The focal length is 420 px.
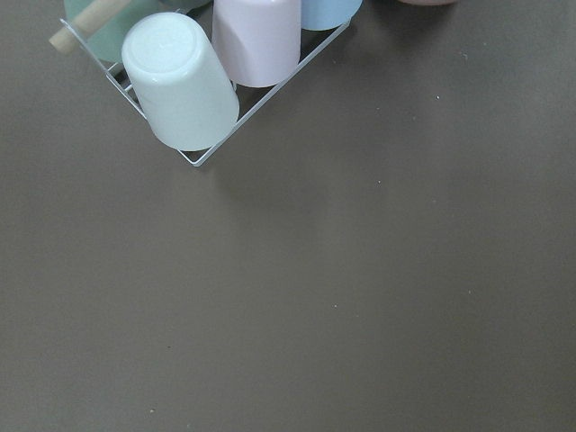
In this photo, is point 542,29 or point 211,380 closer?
point 211,380

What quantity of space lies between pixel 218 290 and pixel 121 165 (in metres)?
0.162

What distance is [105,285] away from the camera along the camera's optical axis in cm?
41.8

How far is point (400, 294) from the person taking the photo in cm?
42.3

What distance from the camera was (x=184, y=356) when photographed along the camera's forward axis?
413mm

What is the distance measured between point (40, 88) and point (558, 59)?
55.3cm

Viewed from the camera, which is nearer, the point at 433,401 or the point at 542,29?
the point at 433,401

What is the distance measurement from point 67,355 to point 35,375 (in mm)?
36

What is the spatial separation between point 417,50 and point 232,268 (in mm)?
303

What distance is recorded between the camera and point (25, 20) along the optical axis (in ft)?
1.454

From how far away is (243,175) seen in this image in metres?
0.432

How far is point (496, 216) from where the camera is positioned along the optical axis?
0.434 meters

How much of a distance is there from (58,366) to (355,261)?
1.024ft

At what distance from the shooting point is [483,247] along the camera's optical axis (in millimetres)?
430

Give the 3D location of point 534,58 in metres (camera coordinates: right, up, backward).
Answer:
(0.266, 0.173, -0.452)

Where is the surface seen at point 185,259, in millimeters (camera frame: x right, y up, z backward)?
(-103, -41, -422)

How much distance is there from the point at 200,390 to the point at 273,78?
0.300m

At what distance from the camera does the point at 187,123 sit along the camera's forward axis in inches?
12.27

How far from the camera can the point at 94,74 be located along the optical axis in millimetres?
439

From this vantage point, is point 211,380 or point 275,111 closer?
point 211,380

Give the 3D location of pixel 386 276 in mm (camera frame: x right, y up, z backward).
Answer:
(99, -59, -425)
